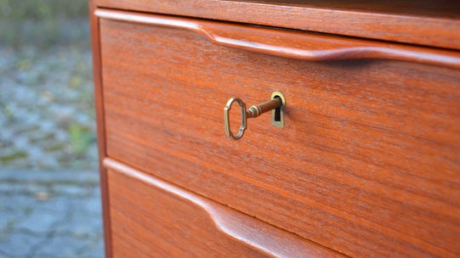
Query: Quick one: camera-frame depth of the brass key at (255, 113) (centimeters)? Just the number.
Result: 49.1
